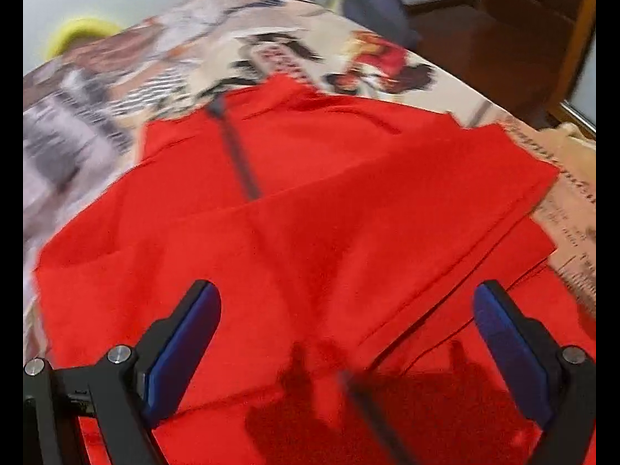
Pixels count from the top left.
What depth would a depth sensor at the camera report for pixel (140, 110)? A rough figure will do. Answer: 43 centimetres.
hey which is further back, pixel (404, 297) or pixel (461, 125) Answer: Pixel (461, 125).
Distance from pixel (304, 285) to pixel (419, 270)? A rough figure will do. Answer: 8 centimetres.
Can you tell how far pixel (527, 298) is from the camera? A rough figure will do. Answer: 21 centimetres.
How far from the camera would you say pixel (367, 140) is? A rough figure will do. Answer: 30 centimetres.
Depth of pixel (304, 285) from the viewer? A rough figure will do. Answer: 23 centimetres.
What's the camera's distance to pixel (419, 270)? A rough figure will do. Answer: 23 centimetres.
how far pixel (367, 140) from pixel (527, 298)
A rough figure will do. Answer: 20 centimetres.
